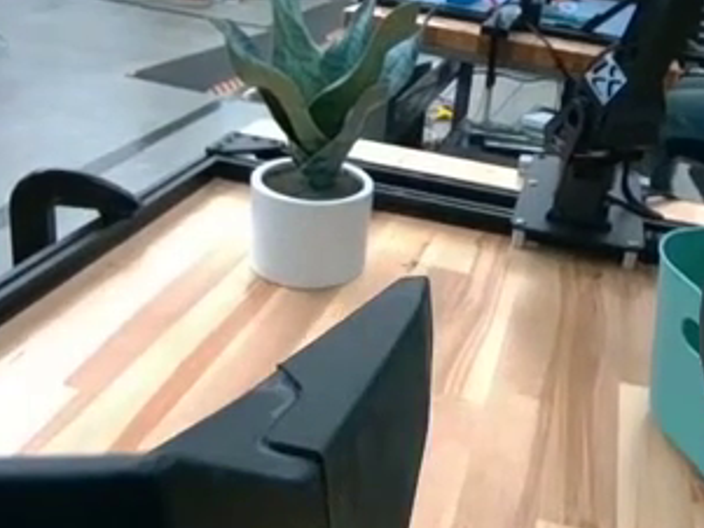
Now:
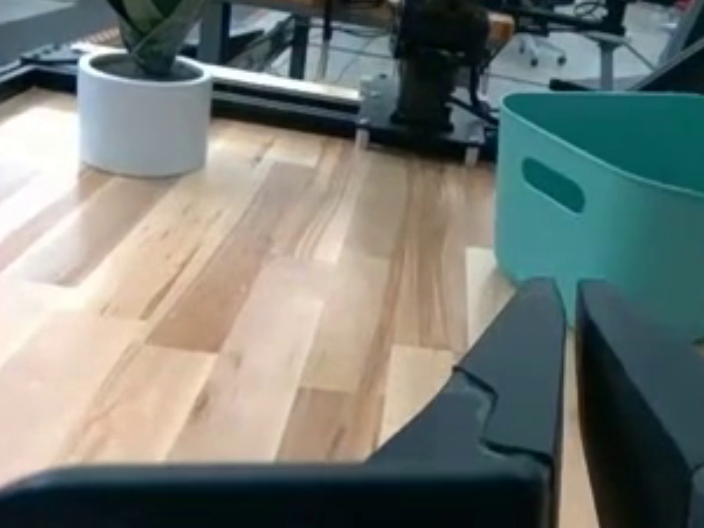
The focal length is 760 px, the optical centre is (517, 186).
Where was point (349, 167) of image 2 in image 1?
[503, 272]
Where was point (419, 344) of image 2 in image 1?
[564, 520]
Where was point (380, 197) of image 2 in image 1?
[532, 313]
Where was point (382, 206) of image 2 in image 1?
[534, 326]
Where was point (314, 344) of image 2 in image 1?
[457, 517]
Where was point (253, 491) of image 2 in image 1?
on the gripper
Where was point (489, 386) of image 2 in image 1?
on the gripper
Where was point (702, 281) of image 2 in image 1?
out of view
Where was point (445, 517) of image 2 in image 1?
on the gripper
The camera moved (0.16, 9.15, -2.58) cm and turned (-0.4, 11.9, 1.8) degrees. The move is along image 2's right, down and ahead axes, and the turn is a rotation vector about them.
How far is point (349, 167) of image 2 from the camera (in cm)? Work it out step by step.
In image 1: (503, 272)
Lens distortion: small
Without the rotation = (503, 272) rotated by (0.4, -11.9, -1.8) degrees = (345, 272)
Parallax in y = 272 - 167 = 105 px
Pixels from centre = 272 - 186 = 86 px
Depth = (focal length · move down - pixels from centre · move ahead) / parallax = (760 · 9.15 - 86 · (-2.58)) / 105 = (6954 - (-221.88)) / 105 = 7175.88 / 105 = 68.3 cm
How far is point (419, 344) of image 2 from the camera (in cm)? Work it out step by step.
In image 1: (564, 520)
Lens distortion: small
Without the rotation = (564, 520) rotated by (0.4, -11.9, -1.8) degrees = (416, 517)
Parallax in y = 517 - 344 = 173 px
Pixels from centre = 517 - 186 = 331 px
Depth = (focal length · move down - pixels from centre · move ahead) / parallax = (760 · 9.15 - 331 · (-2.58)) / 173 = (6954 - (-853.98)) / 173 = 7807.98 / 173 = 45.1 cm
